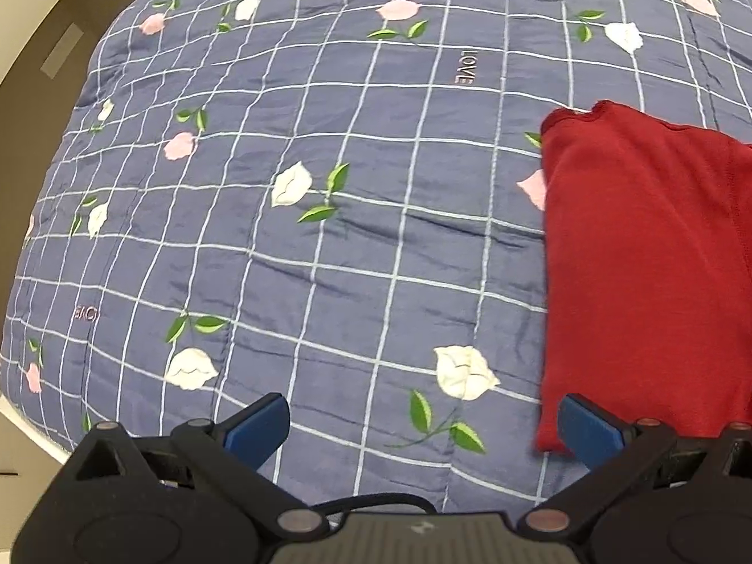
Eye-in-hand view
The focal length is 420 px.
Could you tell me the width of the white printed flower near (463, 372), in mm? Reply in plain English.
About 39 mm.
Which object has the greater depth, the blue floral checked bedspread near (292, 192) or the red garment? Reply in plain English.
the blue floral checked bedspread
